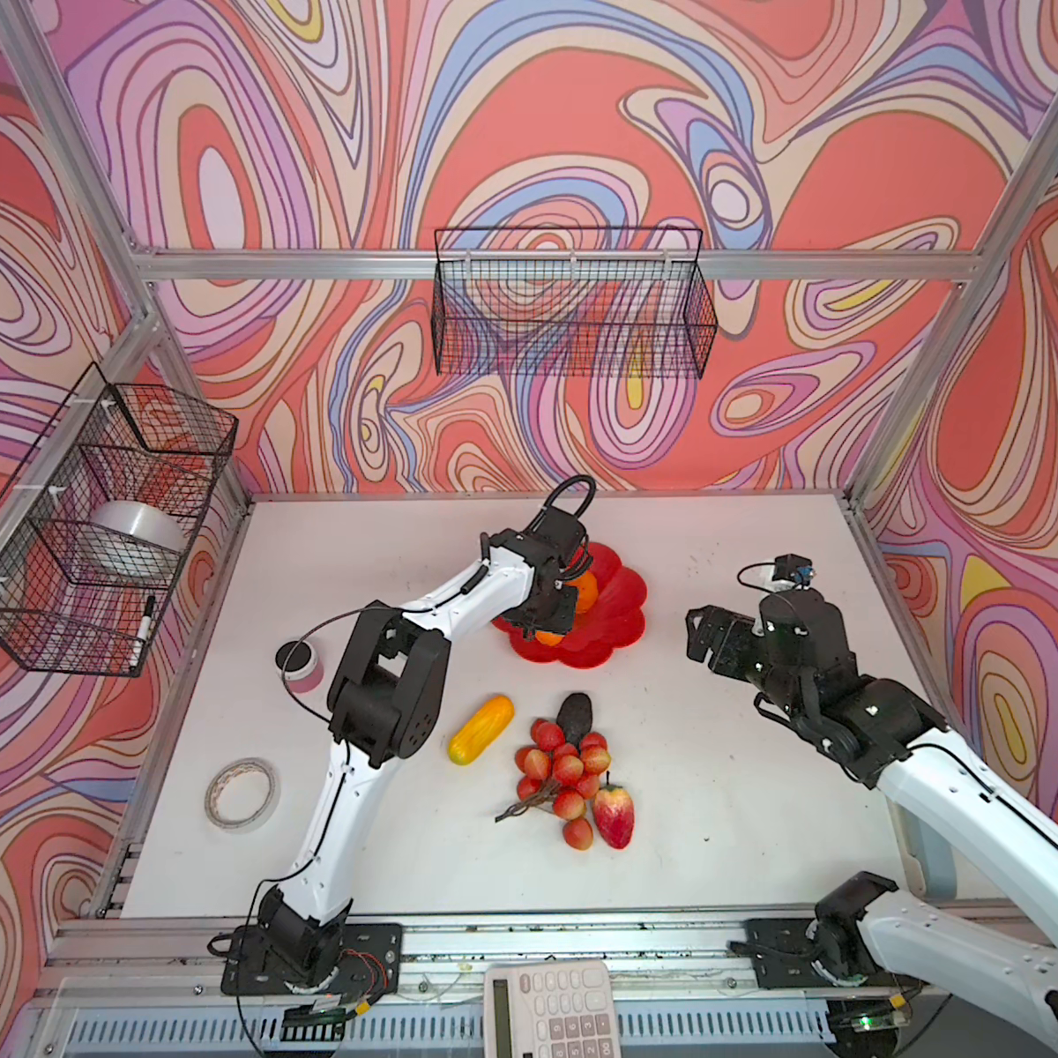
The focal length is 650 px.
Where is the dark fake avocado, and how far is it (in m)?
(575, 715), 0.906 m
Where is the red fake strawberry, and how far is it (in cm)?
(614, 808), 81.7 cm
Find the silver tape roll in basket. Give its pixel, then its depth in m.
(125, 540), 0.712 m
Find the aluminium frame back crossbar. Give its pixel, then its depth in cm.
(145, 264), 90.7 cm
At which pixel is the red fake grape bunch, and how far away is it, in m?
(556, 774), 0.811 m
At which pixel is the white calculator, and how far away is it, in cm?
(526, 1004), 69.7 cm
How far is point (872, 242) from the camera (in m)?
0.930
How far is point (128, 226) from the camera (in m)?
0.885
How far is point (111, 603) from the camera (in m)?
0.762
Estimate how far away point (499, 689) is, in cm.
97.8
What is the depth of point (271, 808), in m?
0.850
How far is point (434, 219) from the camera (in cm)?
90.2
